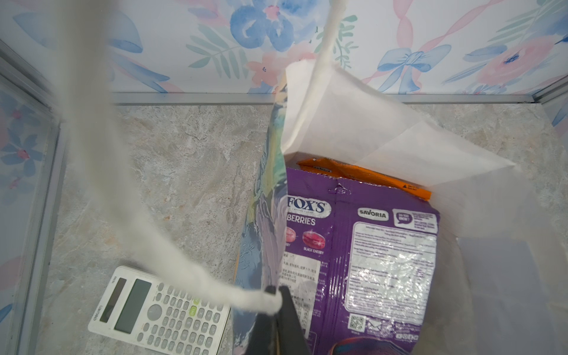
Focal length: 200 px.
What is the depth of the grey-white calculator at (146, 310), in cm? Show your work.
Physical span ≈ 16.7 cm
Edge pixels: (102, 297), (222, 333)
Span in the image = sqrt((222 - 102)^2 + (333 - 297)^2) = 125 px
Distance = focal length * physical span / span in the image = 200 * 16.7 / 125 = 26.7 cm
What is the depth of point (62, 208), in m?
0.298
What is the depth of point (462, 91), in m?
0.520
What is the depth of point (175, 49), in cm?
32.2
